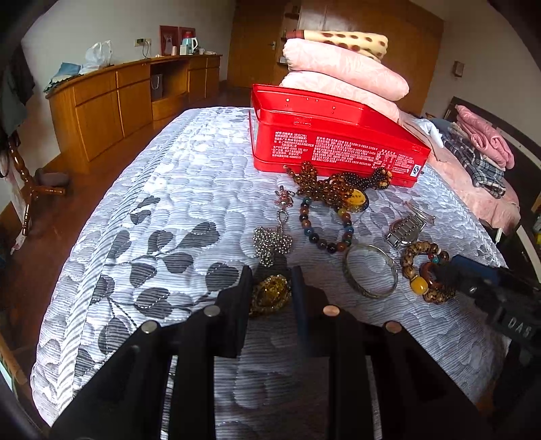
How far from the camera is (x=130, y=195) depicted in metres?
0.168

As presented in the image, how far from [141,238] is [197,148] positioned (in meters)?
0.159

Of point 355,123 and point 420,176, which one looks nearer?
point 420,176

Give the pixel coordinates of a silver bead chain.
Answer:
[272,240]

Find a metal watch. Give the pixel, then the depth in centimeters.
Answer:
(406,229), 17.2 centimeters

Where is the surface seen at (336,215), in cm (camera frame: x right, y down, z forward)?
(6.1, -0.7, 19.0)

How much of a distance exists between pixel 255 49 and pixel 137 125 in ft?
9.641

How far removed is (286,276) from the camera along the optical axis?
0.134 meters

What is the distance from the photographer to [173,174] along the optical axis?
202 millimetres

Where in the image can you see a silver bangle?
[370,271]

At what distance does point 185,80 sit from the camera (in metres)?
1.712

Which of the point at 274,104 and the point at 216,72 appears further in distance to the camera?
the point at 216,72

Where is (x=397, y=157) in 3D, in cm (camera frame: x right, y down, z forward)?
(16.0, -8.4, 22.3)

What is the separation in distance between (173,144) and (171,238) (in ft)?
0.578

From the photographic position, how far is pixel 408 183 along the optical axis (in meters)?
0.258

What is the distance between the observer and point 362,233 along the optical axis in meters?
0.176

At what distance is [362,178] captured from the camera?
0.226 metres

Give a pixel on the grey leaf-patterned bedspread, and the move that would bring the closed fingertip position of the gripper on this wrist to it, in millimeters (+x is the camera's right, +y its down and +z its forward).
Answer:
[152,203], offset (-108, -52, 35)

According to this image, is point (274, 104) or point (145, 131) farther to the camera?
point (145, 131)

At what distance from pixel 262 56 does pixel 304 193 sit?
405.1 cm

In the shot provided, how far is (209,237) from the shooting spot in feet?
0.490
